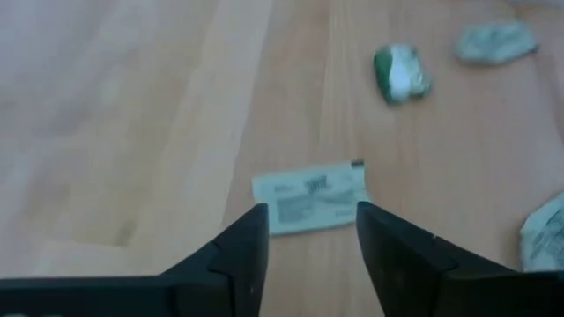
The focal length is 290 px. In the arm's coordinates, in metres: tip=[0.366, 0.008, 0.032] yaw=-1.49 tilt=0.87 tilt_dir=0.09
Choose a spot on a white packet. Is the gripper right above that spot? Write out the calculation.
White packet: pixel (310, 197)
Going straight down, the gripper lands at: (306, 238)
Offset right in the picture ~ 0.003 m
Offset up in the picture ~ 0.021 m
Picture right, in the arm's axes = (cos(yaw), sin(yaw)) = (cos(-1.49), sin(-1.49)) = (0.081, -0.997)
Picture up, in the arm's axes = (-sin(yaw), cos(yaw)) = (0.997, 0.081)
Move = offset right * picture right + offset up * picture up = 0.003 * (0.081, -0.997) + 0.021 * (0.997, 0.081) = (0.021, -0.001) m
New position = tip + move = (0.366, 0.008) + (0.021, -0.001) = (0.387, 0.007) m
Length of the move = sqrt(0.021**2 + (-0.001)**2) = 0.021 m
Lined up (within 0.02 m)? 0.021 >= 0.02, so no
